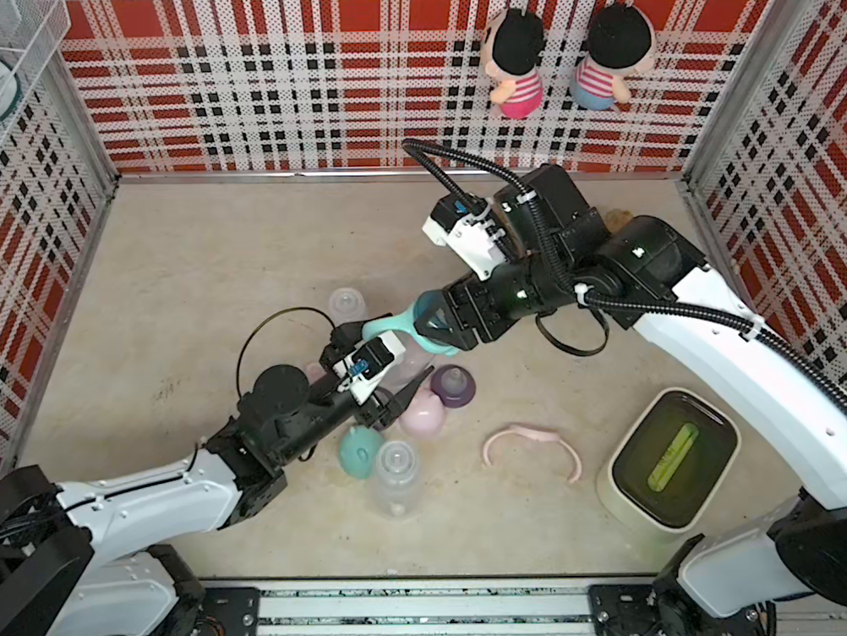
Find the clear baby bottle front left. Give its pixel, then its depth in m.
(396, 460), 0.746 m
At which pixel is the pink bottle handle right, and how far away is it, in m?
(532, 433), 0.849 m
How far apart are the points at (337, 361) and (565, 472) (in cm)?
39.5
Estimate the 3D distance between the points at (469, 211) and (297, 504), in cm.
49.8
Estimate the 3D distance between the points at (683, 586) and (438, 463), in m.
0.339
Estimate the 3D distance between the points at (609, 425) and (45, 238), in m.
0.968
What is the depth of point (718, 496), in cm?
77.9
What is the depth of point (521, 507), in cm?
84.9
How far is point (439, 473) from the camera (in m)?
0.875
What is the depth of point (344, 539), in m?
0.818
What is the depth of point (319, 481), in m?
0.862
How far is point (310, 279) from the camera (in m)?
1.091
